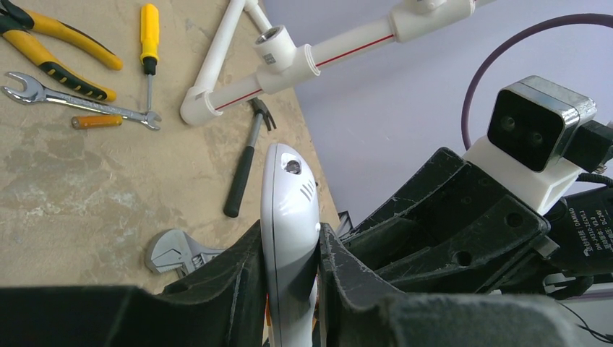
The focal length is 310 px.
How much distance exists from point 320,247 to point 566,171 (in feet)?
0.506

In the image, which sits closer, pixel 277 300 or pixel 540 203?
pixel 277 300

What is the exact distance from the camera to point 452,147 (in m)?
0.725

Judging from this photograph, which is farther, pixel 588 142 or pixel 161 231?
pixel 161 231

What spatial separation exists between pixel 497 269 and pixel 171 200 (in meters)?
0.310

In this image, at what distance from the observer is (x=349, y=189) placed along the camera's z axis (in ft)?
2.742

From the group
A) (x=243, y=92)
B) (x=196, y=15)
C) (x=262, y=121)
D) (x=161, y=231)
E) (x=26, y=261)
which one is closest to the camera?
(x=26, y=261)

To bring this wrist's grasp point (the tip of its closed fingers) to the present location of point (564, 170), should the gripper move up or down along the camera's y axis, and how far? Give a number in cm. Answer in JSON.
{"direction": "up", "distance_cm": 2.7}

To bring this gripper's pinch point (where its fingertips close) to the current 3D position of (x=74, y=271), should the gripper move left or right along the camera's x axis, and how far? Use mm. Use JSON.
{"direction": "left", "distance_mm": 175}

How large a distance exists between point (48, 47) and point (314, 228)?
305 millimetres

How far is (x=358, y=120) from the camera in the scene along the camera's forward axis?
783 millimetres

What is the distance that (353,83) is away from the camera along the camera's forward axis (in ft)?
2.511

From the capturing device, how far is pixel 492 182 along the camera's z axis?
7.13 inches

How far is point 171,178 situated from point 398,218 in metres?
0.268

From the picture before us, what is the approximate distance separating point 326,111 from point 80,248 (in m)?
0.642

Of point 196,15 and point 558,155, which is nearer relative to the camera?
point 558,155

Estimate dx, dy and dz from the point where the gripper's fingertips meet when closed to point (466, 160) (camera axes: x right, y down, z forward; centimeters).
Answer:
(10.4, -3.4, 4.3)

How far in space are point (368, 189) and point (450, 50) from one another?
0.376 metres

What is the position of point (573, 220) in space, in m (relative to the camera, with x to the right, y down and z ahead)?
(0.174, 0.029, 0.204)

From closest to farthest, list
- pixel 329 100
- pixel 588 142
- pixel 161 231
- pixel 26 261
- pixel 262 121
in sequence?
pixel 588 142 → pixel 26 261 → pixel 161 231 → pixel 262 121 → pixel 329 100

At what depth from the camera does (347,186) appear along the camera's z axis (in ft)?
2.741

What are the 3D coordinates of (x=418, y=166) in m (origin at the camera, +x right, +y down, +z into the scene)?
(0.261, -0.023, 0.760)

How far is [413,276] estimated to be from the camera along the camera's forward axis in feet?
0.519

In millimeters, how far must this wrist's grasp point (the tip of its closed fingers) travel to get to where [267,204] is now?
52

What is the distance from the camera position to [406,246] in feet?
0.679

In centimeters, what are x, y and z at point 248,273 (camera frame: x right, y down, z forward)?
(-1.8, 2.7, 8.6)

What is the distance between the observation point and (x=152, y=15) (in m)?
0.370
